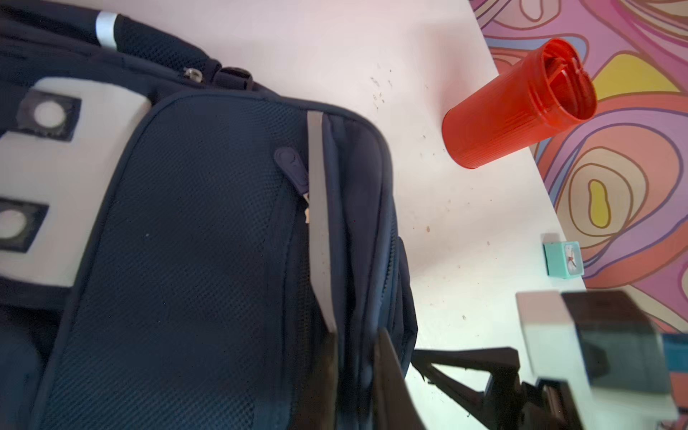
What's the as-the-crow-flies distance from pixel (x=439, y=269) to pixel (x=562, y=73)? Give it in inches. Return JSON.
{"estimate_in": 11.6}
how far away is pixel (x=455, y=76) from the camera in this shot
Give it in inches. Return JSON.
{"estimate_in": 17.4}
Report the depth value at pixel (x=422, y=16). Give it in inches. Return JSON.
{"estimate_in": 17.1}
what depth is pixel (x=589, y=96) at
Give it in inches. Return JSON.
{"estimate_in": 12.1}
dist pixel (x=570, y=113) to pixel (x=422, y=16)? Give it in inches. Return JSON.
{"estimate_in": 11.3}
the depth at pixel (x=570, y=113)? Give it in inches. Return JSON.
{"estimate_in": 12.4}
